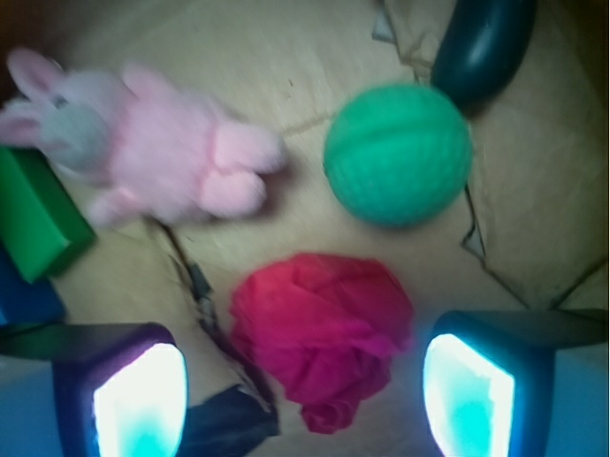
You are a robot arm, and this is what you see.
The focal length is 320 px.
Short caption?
Soft toy and other items on cardboard
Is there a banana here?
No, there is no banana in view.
Which is the far one, the red paper at (323, 335) or the pink plush bunny at (163, 143)?
pink plush bunny
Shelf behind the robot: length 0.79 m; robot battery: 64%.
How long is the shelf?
The shelf is 0.79 m long.
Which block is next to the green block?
The blue block
Determine the distance from the green ball at (397, 155) to the red paper at (323, 335). In millimetres, please. Just the number.
44
Depth comparison between the spot at (267, 256) and the green ball at (397, 155): which is farther?
spot at (267, 256)
